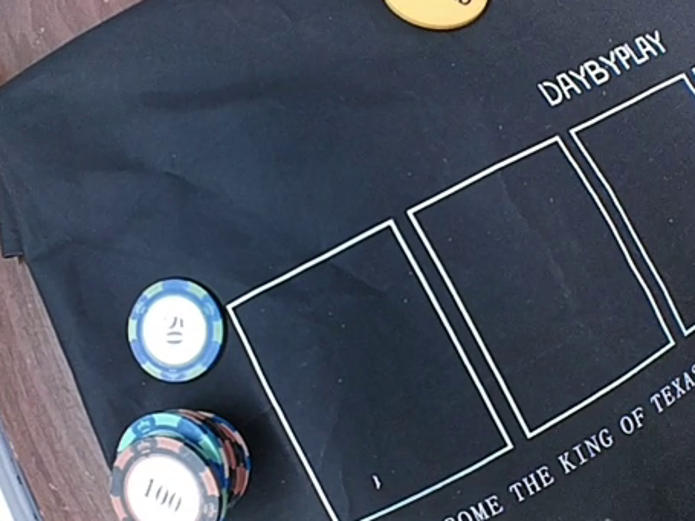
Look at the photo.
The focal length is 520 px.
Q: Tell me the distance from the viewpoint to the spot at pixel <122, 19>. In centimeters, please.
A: 21.6 centimeters.
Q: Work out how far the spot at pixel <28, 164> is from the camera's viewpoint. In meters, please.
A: 0.204 meters.
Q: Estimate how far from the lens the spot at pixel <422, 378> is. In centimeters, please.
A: 18.1 centimeters.
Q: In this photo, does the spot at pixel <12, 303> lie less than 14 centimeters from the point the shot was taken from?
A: No.
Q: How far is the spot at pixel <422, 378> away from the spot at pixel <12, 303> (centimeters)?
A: 18.6 centimeters.
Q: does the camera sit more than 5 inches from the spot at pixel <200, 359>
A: Yes.
